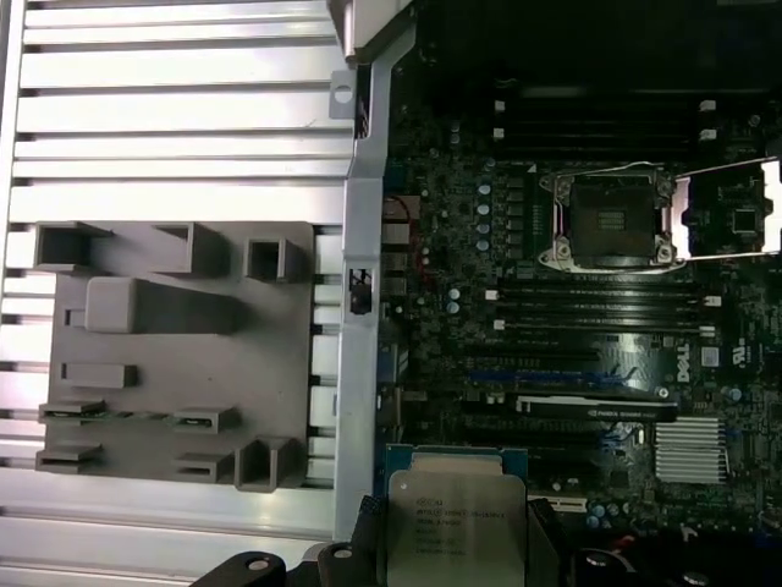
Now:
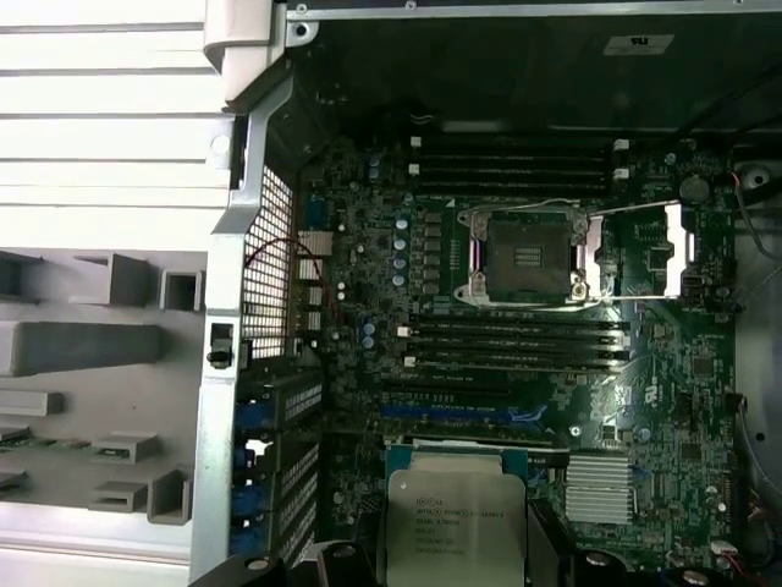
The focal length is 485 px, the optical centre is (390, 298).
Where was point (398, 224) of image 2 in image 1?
[481, 189]
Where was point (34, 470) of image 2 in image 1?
[110, 443]
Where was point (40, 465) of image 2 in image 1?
[117, 438]
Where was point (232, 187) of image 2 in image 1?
[356, 137]
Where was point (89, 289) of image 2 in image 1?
[161, 261]
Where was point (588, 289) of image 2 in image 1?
[674, 251]
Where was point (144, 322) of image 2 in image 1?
[221, 292]
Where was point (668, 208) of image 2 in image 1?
[766, 165]
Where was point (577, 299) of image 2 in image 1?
[662, 261]
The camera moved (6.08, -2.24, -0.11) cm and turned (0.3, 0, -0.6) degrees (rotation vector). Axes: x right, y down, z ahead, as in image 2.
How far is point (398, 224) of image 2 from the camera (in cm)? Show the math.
In image 1: (481, 189)
Lens distortion: small
Without the rotation = (481, 189) rotated by (-0.3, 0, 0.6) degrees = (482, 193)
Parallax in x = 482 - 398 = 84 px
Pixels from centre = 482 - 390 = 92 px
Depth = (focal length * move right - pixels from centre * move ahead) / parallax = (485 * 6.08 - 92 * (-0.11)) / 84 = (2948.8 - (-10.12)) / 84 = 2958.92 / 84 = 35.2 cm
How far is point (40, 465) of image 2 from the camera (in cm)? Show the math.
In image 1: (117, 438)
Lens distortion: small
Without the rotation = (117, 438) rotated by (-0.3, 0, 0.6) degrees = (115, 438)
Parallax in x = 115 - 40 = 75 px
Pixels from centre = 115 - 390 = -275 px
Depth = (focal length * move right - pixels from centre * move ahead) / parallax = (485 * 6.08 - (-275) * (-0.11)) / 75 = (2948.8 - 30.25) / 75 = 2918.55 / 75 = 38.9 cm
